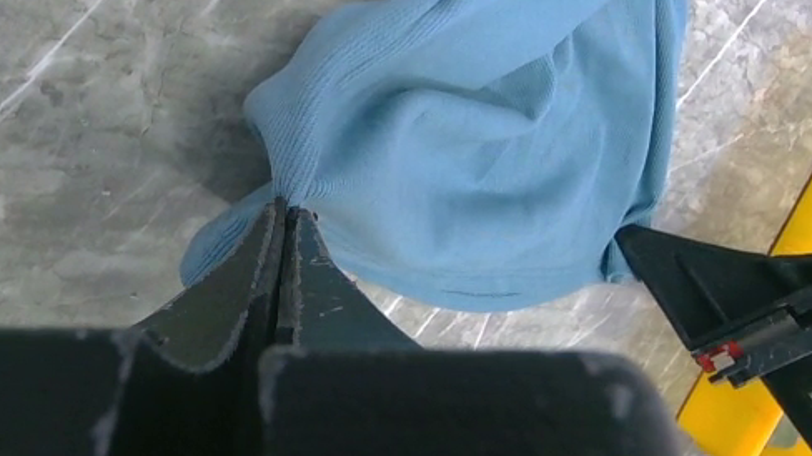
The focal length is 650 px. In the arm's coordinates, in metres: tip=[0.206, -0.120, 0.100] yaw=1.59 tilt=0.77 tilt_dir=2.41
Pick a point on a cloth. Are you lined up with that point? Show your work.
Cloth: at (471, 122)
Going straight down, the gripper lands at: (152, 115)
Gap right in the image: about 0.123 m
Gap up in the image: about -0.015 m
Image right, in the arm's axes = (cos(yaw), sin(yaw)) = (cos(1.59), sin(1.59)) = (-0.019, 1.000)
Image up, in the arm's axes = (-sin(yaw), cos(yaw)) = (-1.000, -0.019)
Move = gap right * image right + gap up * image up = 0.123 * (-0.019, 1.000) + (-0.015) * (-1.000, -0.019) = (0.013, 0.123) m
Goal = tip + move = (0.206, -0.120) + (0.013, 0.123) = (0.219, 0.003) m
Distance to move = sqrt(0.013^2 + 0.123^2) = 0.124 m
Lined up (within 0.02 m)? 0.124 >= 0.02, so no
